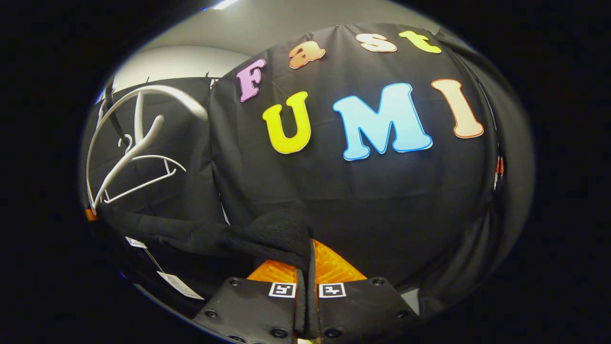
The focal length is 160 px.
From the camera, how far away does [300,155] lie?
26.20 inches

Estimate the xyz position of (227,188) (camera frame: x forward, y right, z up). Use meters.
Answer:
(0.944, -0.542, -0.103)

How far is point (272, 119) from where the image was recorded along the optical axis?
73.0 cm

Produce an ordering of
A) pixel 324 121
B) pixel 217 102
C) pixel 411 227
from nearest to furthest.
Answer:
pixel 411 227
pixel 324 121
pixel 217 102

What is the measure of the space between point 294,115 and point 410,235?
772 mm

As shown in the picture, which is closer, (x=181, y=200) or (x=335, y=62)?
(x=335, y=62)

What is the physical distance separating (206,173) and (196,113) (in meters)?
0.542

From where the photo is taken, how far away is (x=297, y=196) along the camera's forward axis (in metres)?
0.688

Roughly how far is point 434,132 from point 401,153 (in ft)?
0.538

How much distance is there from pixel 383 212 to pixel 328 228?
24.4 cm

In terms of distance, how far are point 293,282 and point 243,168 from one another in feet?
2.889

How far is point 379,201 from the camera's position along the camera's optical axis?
509 millimetres

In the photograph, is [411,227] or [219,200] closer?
[411,227]

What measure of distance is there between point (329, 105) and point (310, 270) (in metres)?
0.637

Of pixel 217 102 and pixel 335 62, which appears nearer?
pixel 335 62

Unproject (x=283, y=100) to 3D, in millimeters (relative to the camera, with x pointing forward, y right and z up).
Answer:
(685, -122, 431)

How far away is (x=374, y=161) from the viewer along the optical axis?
509 mm

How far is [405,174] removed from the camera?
0.453 meters

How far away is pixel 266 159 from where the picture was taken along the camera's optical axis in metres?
0.769

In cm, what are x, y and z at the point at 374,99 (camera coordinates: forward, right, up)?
(47.2, 25.6, 32.6)

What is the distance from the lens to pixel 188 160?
91.2 cm

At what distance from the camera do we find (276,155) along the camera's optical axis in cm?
73.3

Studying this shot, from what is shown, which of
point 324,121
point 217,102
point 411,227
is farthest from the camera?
point 217,102
